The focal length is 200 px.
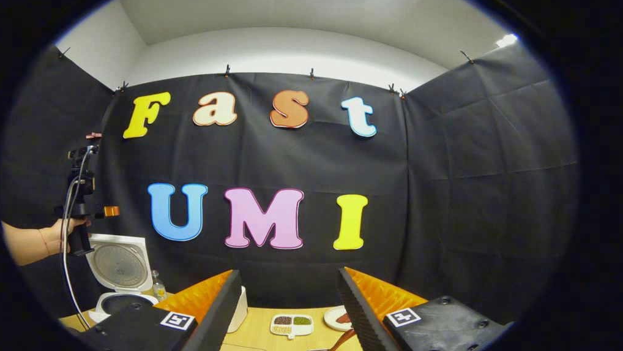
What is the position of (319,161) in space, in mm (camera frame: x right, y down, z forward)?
(39, -78, 964)

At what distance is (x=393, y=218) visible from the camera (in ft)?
3.23

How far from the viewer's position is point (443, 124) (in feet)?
2.88

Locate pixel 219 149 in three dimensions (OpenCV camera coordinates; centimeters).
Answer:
(-44.3, -15.0, 87.5)

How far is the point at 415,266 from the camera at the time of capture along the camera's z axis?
85.2 centimetres

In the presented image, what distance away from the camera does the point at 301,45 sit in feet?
4.36

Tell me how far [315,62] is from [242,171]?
1090mm

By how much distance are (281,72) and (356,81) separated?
0.53 meters

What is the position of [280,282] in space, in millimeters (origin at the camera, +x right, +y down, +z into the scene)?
(-131, 574, 795)

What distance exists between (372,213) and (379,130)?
21.52 inches

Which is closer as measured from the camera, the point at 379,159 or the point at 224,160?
the point at 224,160

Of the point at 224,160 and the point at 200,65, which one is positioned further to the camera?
the point at 200,65

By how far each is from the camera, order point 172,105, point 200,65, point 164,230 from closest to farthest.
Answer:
point 164,230, point 172,105, point 200,65

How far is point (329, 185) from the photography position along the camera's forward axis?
94.5 cm

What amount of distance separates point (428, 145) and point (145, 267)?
143.5 cm

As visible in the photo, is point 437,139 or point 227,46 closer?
point 437,139

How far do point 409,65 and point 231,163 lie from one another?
202.2 centimetres

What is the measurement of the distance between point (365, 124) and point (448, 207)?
688mm

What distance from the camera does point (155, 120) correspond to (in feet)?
2.54

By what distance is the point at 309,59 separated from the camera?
1.26 metres

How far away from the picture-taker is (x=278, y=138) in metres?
0.95

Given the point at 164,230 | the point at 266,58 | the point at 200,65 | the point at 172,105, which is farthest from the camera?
the point at 266,58

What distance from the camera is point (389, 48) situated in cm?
165.7
